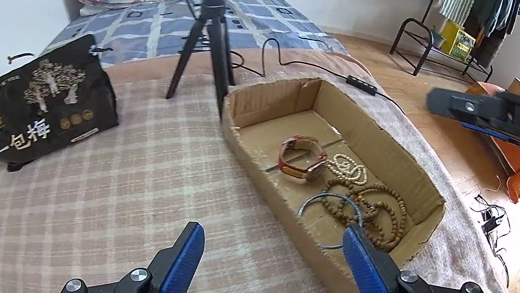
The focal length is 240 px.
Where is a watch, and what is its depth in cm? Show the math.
Location: (297, 174)
Endpoints: (278, 155), (326, 163)
Apparent size = √((326 - 278)² + (163 - 155)²) = 49 px
Actual size ≈ 6.1 cm
Distance from the camera = focal length · actual size / apparent size = 240 · 6.1 / 49 = 29.9 cm
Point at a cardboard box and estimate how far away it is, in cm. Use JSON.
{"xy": [260, 116], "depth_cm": 33.7}
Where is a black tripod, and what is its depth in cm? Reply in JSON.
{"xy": [212, 8], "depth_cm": 23.4}
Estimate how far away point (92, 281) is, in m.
0.172
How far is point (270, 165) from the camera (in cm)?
29.5
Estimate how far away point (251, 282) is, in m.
0.209
